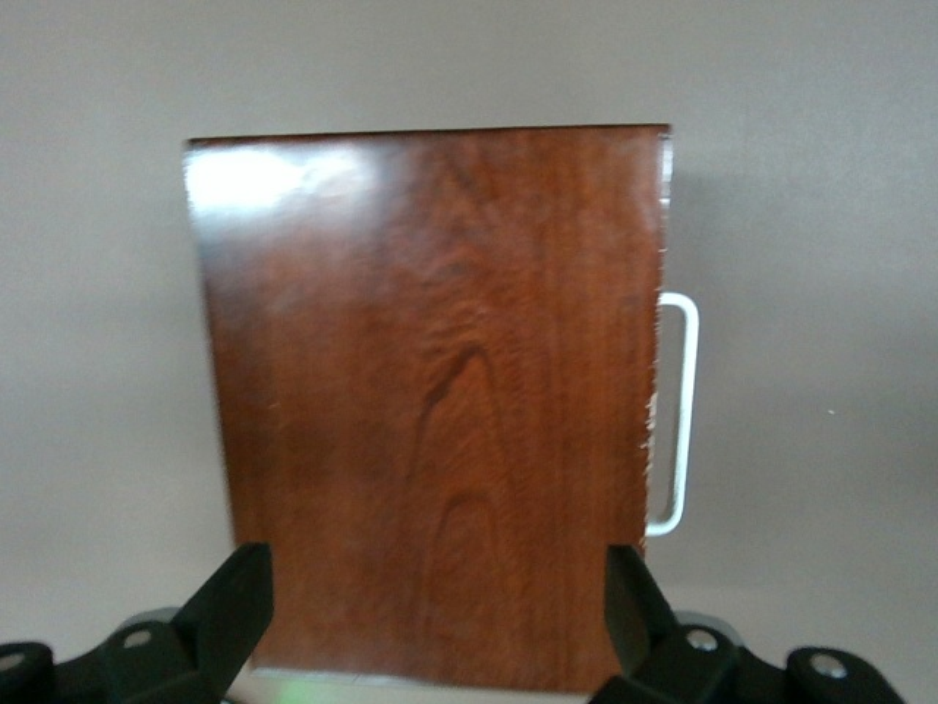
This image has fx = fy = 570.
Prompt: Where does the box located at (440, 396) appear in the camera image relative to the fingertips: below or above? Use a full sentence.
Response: In the camera image, the box located at (440, 396) is above the fingertips.

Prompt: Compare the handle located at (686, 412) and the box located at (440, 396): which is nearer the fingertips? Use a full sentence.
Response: Of the handle located at (686, 412) and the box located at (440, 396), the manipulator's fingertips sit nearer to the box.

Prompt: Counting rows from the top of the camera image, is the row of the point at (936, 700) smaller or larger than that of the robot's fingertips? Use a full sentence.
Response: The row number is larger for the point at (936, 700).

